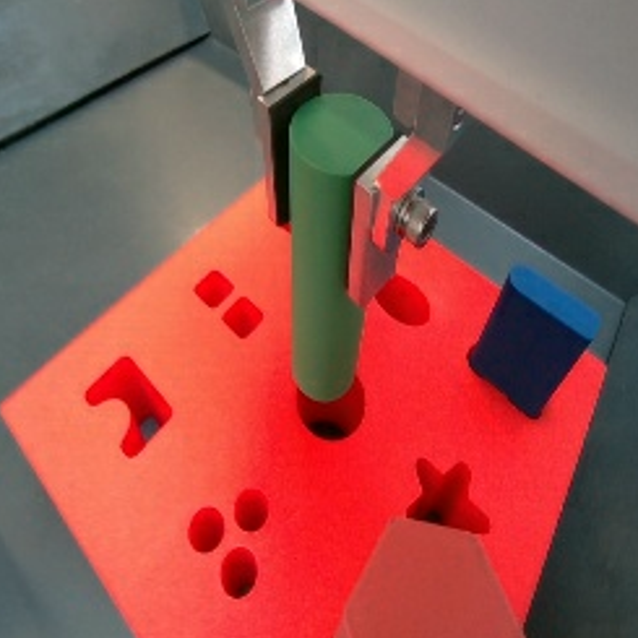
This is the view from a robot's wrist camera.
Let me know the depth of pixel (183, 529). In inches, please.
roughly 6.9 inches
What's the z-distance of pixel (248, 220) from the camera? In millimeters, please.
roughly 271 millimeters
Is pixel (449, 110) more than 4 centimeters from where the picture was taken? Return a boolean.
true
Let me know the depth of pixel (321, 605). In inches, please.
roughly 6.5 inches
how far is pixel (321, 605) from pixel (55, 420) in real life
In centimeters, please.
roughly 14.2 centimeters
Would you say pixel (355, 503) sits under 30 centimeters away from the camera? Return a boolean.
true
